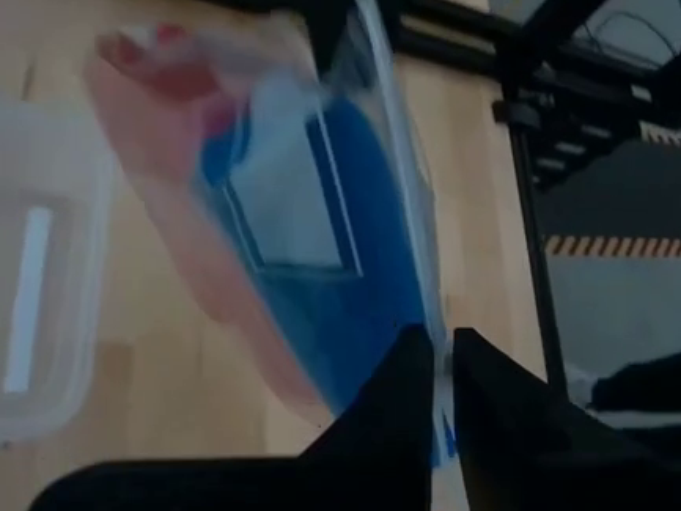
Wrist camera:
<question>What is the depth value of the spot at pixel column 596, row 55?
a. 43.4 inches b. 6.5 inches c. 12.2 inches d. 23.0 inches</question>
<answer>d. 23.0 inches</answer>
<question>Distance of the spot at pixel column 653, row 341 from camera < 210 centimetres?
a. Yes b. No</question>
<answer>a. Yes</answer>
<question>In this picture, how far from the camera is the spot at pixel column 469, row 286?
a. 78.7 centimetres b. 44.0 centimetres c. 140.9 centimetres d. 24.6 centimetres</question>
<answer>b. 44.0 centimetres</answer>
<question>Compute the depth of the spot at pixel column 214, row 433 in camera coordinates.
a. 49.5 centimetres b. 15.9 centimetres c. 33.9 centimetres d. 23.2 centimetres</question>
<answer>c. 33.9 centimetres</answer>
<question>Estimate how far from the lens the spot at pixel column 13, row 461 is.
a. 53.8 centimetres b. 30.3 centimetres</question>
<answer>b. 30.3 centimetres</answer>
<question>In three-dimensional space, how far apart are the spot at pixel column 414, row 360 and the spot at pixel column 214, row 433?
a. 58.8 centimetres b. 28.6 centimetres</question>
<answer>b. 28.6 centimetres</answer>
